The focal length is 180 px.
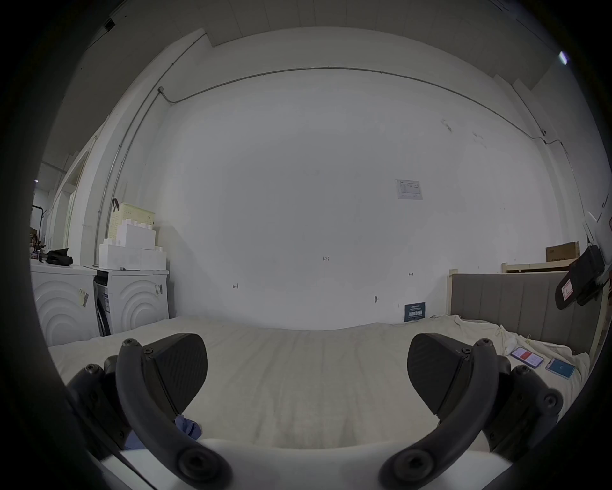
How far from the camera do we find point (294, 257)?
1.212 metres

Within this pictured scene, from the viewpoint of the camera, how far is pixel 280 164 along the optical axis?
129.9cm

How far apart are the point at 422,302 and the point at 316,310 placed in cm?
78.0

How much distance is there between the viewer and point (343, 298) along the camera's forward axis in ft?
3.783

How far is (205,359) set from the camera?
0.259 feet

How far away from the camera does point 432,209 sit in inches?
46.29

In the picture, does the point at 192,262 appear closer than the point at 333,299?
No

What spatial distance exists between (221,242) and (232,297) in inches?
16.50

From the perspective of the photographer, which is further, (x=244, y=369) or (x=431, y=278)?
(x=431, y=278)

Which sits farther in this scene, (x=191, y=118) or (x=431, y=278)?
(x=191, y=118)

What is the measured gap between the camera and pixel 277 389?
0.446 m

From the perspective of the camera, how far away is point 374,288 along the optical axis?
1.146 meters

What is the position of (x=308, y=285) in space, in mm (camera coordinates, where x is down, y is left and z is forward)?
(265, -14, 1181)

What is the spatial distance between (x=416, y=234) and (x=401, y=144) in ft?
2.581

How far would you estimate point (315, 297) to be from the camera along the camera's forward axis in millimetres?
1167

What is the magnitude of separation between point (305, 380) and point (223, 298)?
0.937 meters

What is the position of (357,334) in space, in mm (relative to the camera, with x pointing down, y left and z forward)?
(512, -295, 938)

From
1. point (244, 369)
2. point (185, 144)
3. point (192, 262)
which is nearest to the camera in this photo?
point (244, 369)

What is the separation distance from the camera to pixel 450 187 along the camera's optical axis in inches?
46.56

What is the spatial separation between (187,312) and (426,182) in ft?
7.343

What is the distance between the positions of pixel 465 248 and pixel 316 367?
1.441 meters

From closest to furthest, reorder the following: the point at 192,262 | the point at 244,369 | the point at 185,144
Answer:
the point at 244,369, the point at 192,262, the point at 185,144

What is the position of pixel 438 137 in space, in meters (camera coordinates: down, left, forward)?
(-1.059, -1.290, 1.245)
